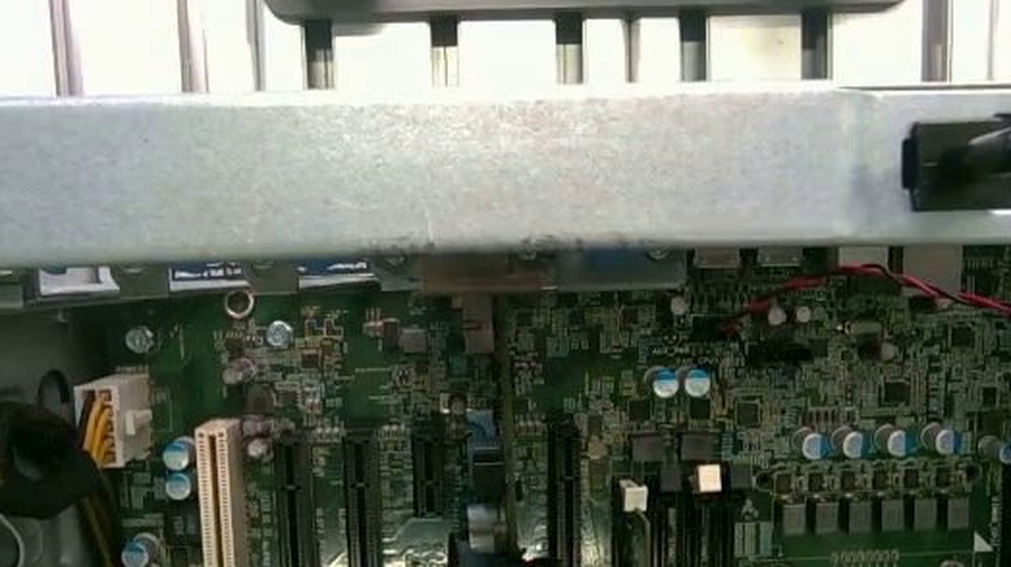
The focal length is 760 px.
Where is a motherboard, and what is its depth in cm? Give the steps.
Pixel: (757, 452)
Edge pixels: (121, 501), (1002, 490)
Apparent size = sqrt((1002 - 121)^2 + (501 - 490)^2) = 881 px
Actual size: about 27.4 cm
Depth = focal length * actual size / apparent size = 760 * 27.4 / 881 = 23.6 cm
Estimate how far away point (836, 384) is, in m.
0.233
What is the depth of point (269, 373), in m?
0.227
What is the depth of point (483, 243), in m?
0.078
